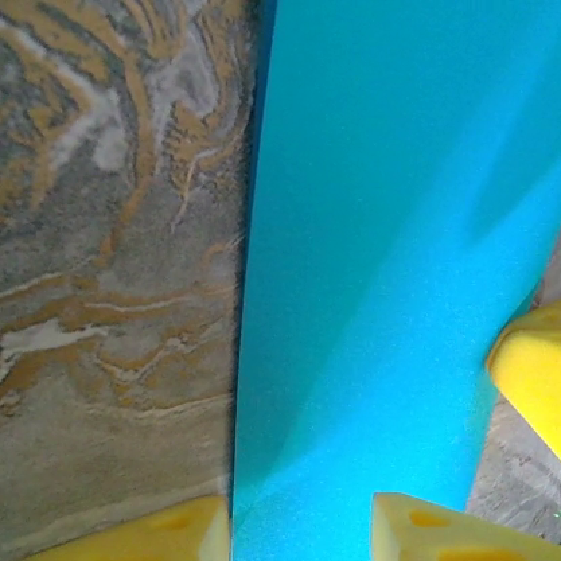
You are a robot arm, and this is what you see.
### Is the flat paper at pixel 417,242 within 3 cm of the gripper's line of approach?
No.

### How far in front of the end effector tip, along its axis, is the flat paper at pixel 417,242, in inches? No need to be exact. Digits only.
1

